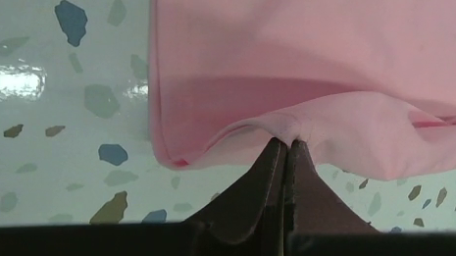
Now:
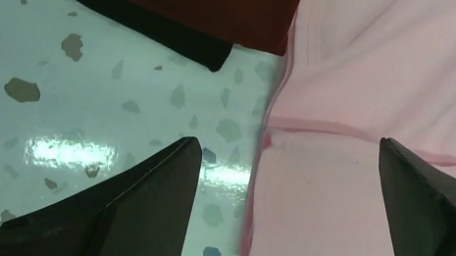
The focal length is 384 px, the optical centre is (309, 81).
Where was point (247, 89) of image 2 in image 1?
out of view
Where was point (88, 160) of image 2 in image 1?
out of view
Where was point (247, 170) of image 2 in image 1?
[142, 31]
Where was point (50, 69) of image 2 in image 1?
out of view
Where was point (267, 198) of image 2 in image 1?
[180, 71]
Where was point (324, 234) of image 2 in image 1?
hidden
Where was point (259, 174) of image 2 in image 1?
[161, 36]
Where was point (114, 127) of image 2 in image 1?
out of view
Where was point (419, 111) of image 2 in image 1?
out of view
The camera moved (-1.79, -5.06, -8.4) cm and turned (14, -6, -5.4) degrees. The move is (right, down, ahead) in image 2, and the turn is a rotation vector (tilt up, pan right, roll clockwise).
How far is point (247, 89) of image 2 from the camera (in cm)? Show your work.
In image 1: out of view, so can't triangulate
Depth by eye ~ 28.3 cm
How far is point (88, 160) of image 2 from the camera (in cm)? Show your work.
In image 1: out of view, so can't triangulate
Depth by eye ~ 25.0 cm
